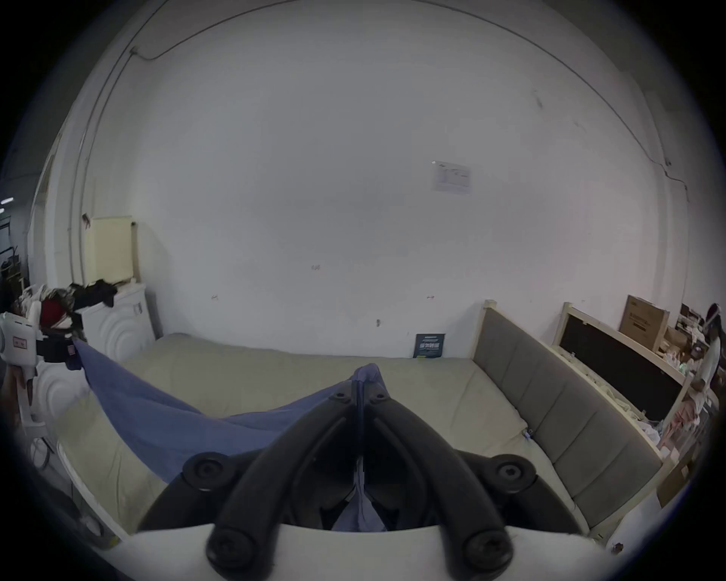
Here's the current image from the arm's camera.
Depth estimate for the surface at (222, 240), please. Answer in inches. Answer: Roughly 39.7 inches.
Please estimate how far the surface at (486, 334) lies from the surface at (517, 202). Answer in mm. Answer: Roughly 783 millimeters.
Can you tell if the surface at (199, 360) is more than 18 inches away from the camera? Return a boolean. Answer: True
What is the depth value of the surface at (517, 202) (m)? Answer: Roughly 0.970 meters.
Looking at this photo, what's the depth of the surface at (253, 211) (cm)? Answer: Roughly 97.7 centimeters.
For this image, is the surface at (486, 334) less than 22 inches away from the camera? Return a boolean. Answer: False
